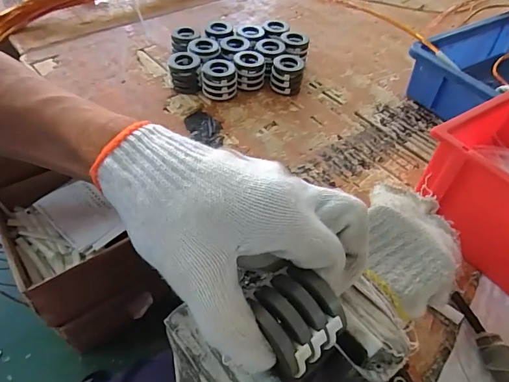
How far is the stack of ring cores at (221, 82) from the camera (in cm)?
57.2
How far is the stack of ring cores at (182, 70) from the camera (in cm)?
57.4
